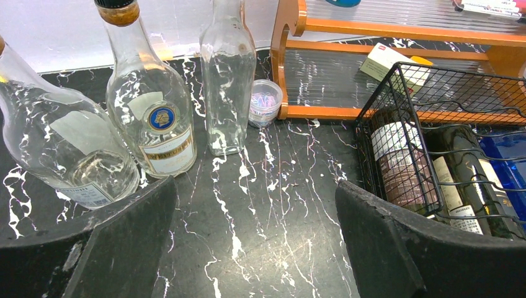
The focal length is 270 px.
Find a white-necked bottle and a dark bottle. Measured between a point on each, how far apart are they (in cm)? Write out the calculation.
White-necked bottle: pixel (64, 144), depth ≈ 24.1 cm
Dark bottle: pixel (479, 202), depth ≈ 34.2 cm
Gap in the image plane ≈ 46.6 cm
Depth gap = 34.2 − 24.1 = 10.1 cm
Total distance = √(gap in the image plane² + depth gap²) = √(46.6² + 10.1²) = 47.7 cm
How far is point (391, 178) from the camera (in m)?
0.362
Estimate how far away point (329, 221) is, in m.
0.385
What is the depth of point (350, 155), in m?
0.444
